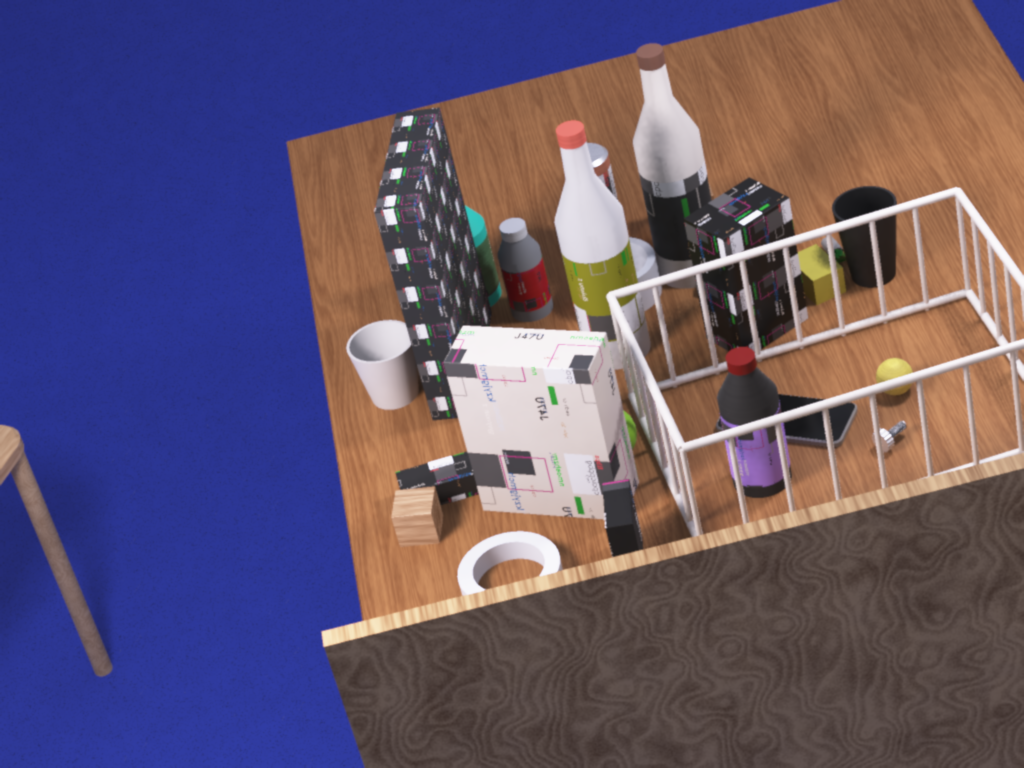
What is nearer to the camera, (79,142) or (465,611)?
(465,611)

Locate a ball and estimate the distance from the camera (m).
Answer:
[893, 371], 2.712 m

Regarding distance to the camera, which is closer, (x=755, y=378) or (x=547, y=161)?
(x=755, y=378)

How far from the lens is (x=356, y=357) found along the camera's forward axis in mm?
2886

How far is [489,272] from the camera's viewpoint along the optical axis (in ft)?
9.804

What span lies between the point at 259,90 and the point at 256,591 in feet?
4.908

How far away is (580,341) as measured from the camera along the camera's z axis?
8.467ft

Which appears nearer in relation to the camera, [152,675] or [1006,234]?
[1006,234]

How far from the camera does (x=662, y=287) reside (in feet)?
9.752

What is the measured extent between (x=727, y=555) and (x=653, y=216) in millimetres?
737

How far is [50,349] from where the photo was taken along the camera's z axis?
4520 millimetres

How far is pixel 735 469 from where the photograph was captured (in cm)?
254.1

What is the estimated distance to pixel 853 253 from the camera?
2.865 meters

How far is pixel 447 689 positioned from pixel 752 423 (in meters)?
0.433

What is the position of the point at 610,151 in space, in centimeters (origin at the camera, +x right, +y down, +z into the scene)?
(12.4, -29.4, 322.0)

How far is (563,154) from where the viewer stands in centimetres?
272.6

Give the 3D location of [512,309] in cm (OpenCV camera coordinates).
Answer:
(0.1, -8.7, 297.4)

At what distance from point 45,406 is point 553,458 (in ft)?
6.377
